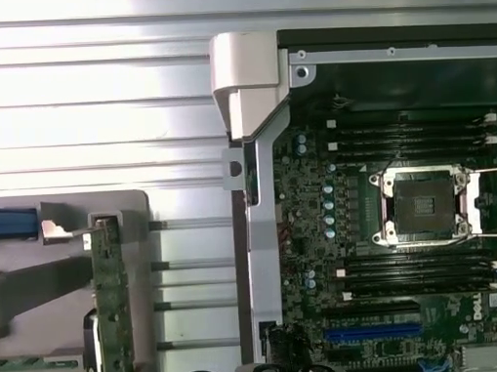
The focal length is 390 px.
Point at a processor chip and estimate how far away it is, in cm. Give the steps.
Location: (424, 202)
Edge pixels: (395, 207), (455, 203)
Size in the image = sqrt((455 - 395)**2 + (207 - 203)**2) = 60 px
Actual size ~ 5.8 cm
Depth = focal length * actual size / size in the image = 390 * 5.8 / 60 = 37.7 cm
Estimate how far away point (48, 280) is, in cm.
30.1
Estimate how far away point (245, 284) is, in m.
0.363
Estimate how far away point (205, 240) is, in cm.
37.9
